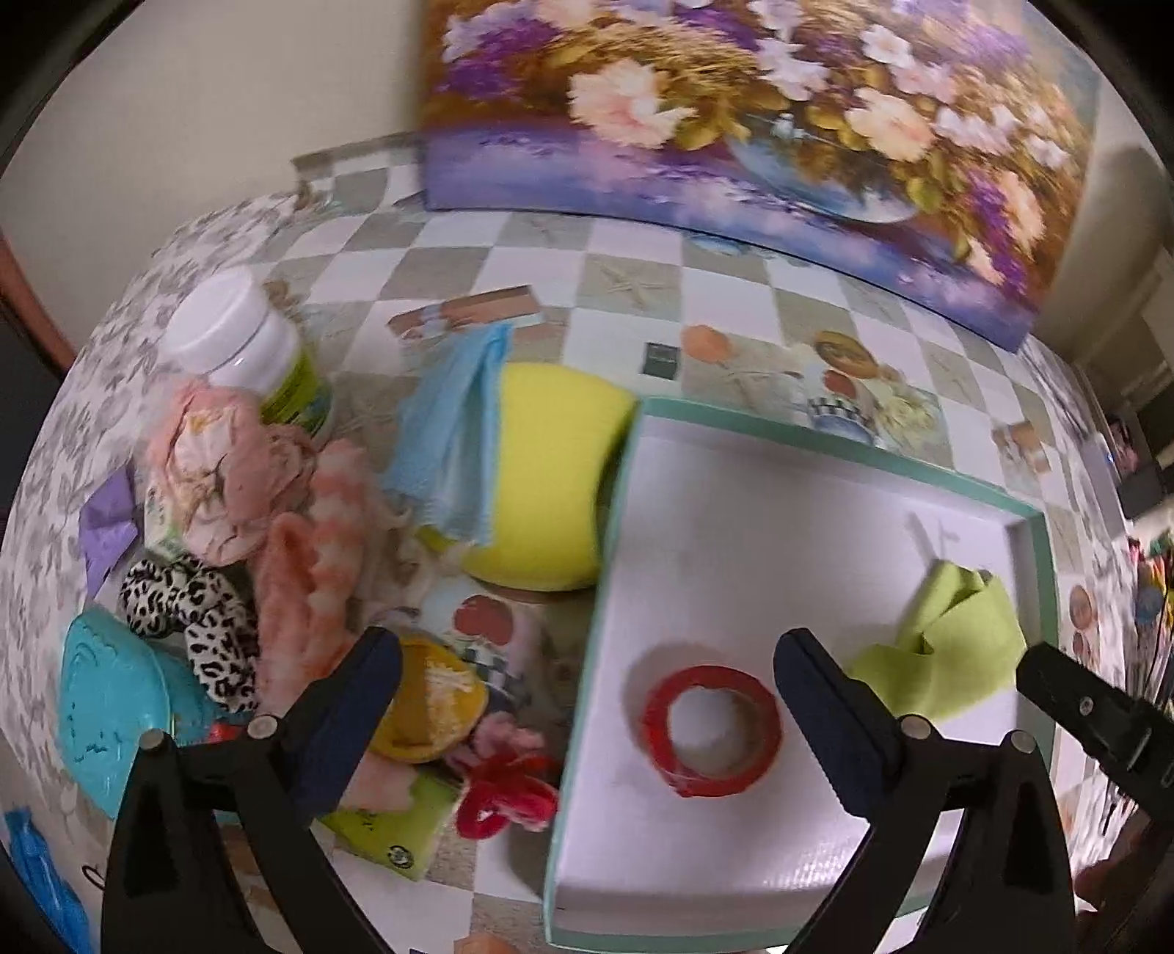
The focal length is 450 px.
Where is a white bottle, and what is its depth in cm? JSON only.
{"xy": [226, 332], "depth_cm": 12.2}
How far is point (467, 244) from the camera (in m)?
0.279
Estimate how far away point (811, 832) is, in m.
0.144
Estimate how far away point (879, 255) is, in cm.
27.0
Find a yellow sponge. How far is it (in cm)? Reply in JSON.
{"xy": [564, 419], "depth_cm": 17.4}
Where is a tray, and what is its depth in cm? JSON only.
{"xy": [748, 528], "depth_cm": 20.0}
